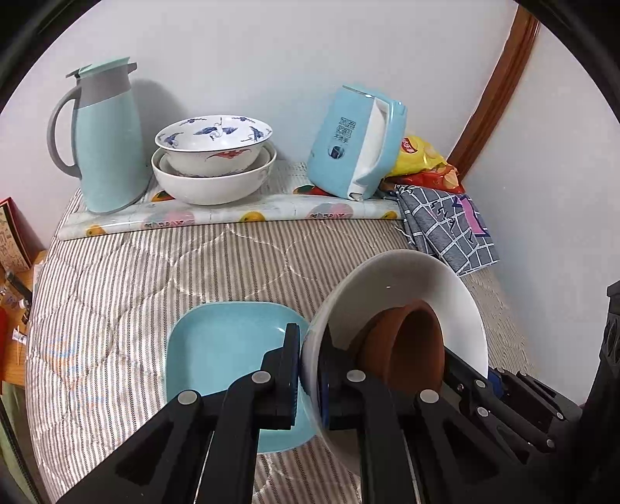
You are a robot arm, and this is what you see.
**Question:** How far is pixel x=295, y=233 to pixel x=120, y=182 in centimetres? Digits only.
**Answer:** 29.2

**Question:** Depth estimate for pixel x=346, y=141, please. Report lengths in centimetres. Digits only.
**Answer:** 34.5

**Question:** Depth to pixel x=220, y=180, please. Report lengths in centimetres. Digits only.
**Answer:** 26.5

**Question:** How far into the scene is pixel x=148, y=325, counting from the camera in centimetres? Digits only.
**Answer:** 21.9

